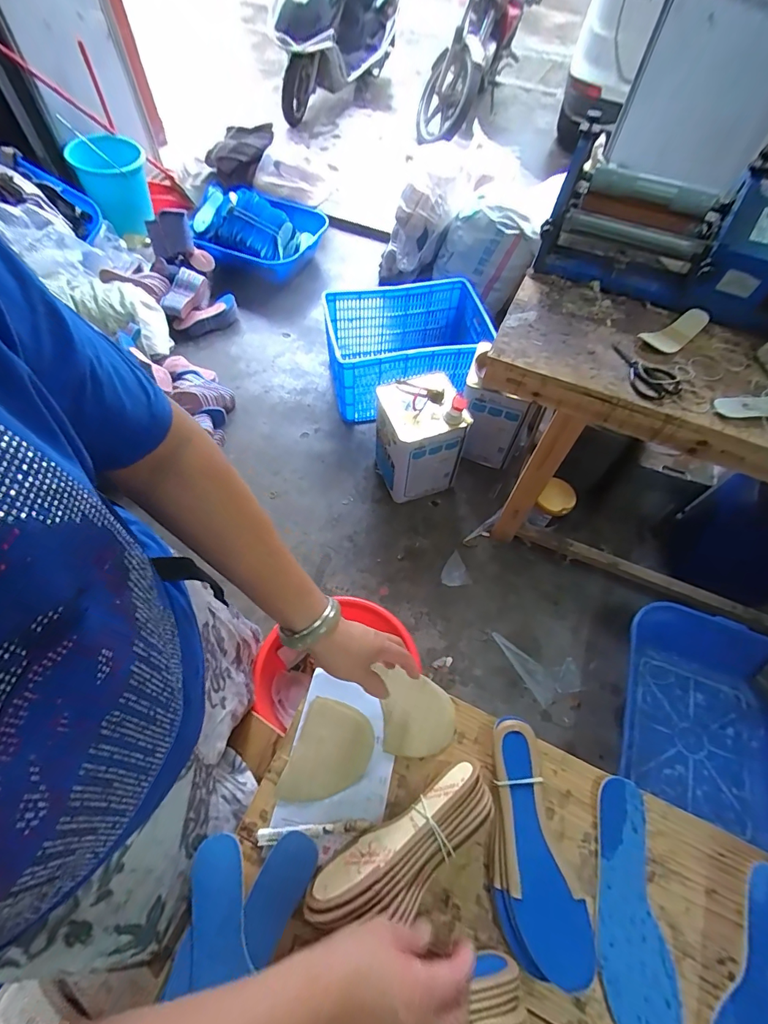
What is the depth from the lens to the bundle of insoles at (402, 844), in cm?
45.9
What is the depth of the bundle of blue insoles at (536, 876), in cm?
49.2
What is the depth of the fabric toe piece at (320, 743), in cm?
53.7
